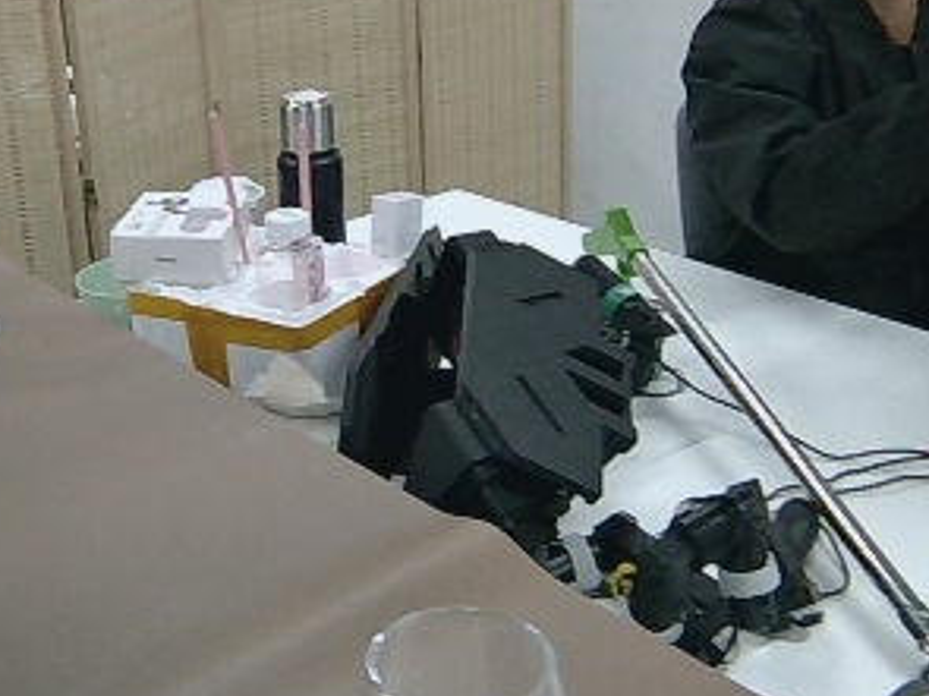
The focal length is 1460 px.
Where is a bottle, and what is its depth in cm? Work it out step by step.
Position in the image: (310, 108)
Edges: (311, 89), (311, 212)
Apparent size = 212 - 89 = 123 px
Physical size: about 12.6 cm
Depth = focal length * physical size / apparent size = 1460 * 12.6 / 123 = 149.6 cm
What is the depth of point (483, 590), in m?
0.875
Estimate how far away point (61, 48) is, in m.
2.023
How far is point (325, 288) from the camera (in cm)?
134.0
